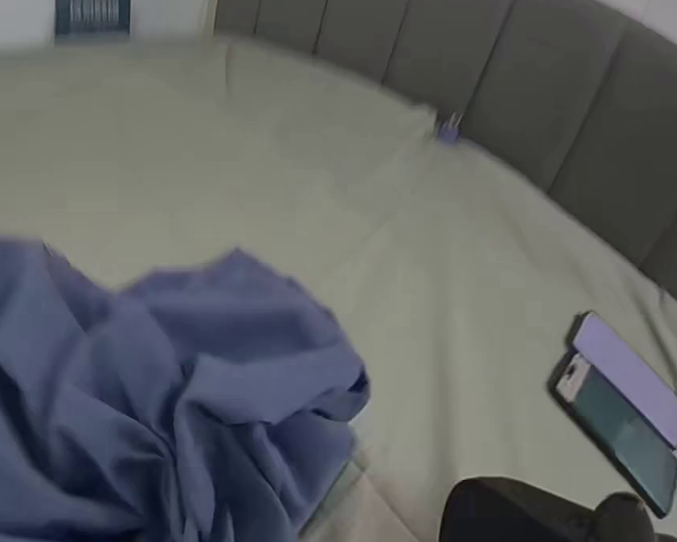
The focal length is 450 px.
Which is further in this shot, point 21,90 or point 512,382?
point 21,90

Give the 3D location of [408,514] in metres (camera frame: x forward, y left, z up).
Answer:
(0.222, -0.044, -0.127)

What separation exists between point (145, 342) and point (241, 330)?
4.5 centimetres

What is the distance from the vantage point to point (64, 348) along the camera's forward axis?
0.18 m

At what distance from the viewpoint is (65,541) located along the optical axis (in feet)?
0.44

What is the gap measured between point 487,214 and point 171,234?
1.212 feet

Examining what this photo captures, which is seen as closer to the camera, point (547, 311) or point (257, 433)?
point (257, 433)

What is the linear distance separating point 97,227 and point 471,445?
0.967 ft

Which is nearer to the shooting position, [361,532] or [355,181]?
[361,532]

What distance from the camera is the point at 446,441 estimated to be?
0.880ft

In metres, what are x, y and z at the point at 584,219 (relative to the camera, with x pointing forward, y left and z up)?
(0.595, -0.353, 0.068)

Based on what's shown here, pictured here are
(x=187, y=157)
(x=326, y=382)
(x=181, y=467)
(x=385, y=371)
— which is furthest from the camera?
(x=187, y=157)

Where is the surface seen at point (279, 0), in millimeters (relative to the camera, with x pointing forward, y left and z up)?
(775, 83, 521)

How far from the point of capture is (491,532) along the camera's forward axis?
0.07 metres

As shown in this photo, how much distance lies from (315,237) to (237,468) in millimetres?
234

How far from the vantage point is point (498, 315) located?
1.286 ft

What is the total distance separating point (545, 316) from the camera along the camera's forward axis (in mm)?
426

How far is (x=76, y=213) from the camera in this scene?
0.957 feet

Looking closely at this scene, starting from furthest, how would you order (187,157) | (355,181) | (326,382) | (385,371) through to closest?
(355,181) → (187,157) → (385,371) → (326,382)

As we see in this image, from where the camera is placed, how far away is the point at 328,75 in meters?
0.72

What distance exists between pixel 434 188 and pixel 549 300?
0.18 m

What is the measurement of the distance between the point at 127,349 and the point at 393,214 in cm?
31.2

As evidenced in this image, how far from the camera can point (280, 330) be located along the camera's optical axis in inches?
8.22
